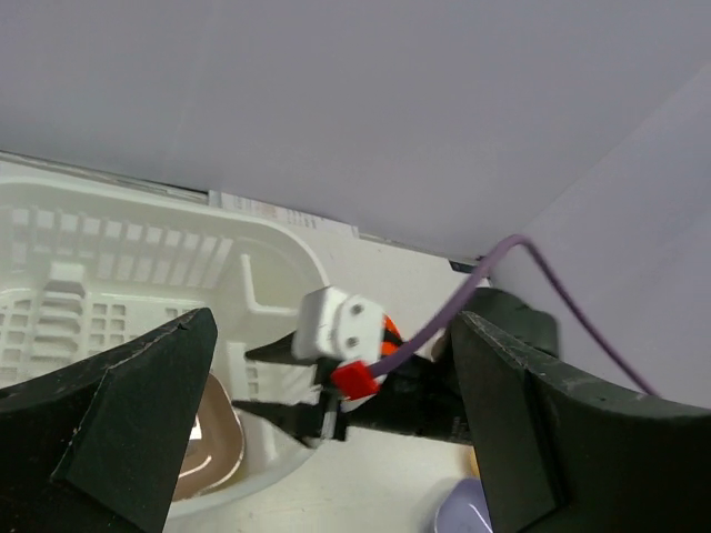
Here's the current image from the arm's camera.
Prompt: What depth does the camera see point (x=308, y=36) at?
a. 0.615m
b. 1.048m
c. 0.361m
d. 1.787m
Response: a.

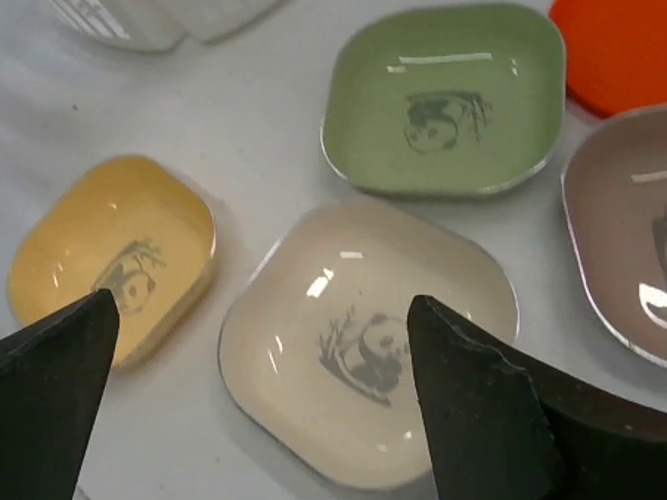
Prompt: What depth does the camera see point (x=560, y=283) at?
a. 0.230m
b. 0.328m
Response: b.

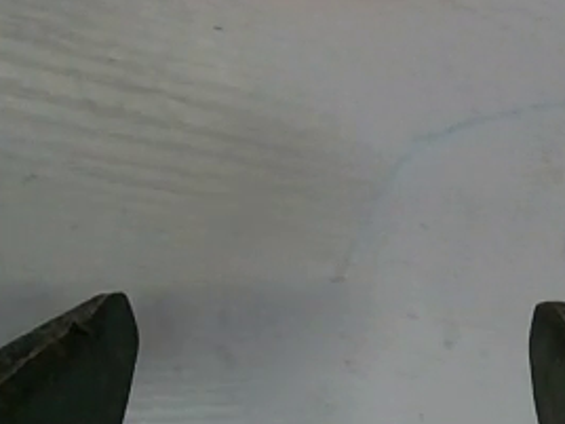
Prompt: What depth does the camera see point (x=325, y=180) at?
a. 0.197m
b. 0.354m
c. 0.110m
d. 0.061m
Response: a.

